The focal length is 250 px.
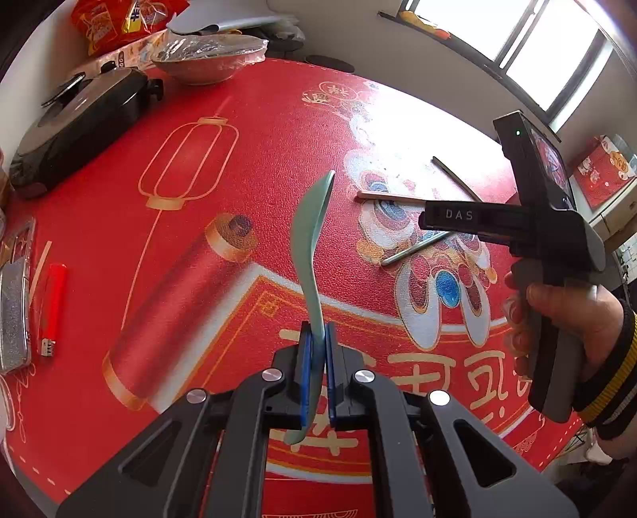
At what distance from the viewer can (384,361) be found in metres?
0.17

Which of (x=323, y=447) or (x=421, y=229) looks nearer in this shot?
(x=323, y=447)

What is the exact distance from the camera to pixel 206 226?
187 mm

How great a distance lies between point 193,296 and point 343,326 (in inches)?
4.44

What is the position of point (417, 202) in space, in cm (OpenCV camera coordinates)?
(11.8, -7.3, 26.4)

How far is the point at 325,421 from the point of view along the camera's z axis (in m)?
0.14

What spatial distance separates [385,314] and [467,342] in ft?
0.32

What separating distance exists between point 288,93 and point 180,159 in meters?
0.22

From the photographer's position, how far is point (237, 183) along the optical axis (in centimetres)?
21.4

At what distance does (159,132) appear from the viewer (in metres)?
0.23

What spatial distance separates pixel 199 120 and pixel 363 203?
0.23 m

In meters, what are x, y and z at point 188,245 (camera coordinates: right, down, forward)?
(-0.102, -0.015, 0.176)

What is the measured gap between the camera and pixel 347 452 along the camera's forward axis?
13.4 cm

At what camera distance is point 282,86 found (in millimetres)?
331

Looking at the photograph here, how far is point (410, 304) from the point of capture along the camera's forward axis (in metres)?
0.20

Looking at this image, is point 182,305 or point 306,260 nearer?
point 306,260

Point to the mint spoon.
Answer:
(313, 238)
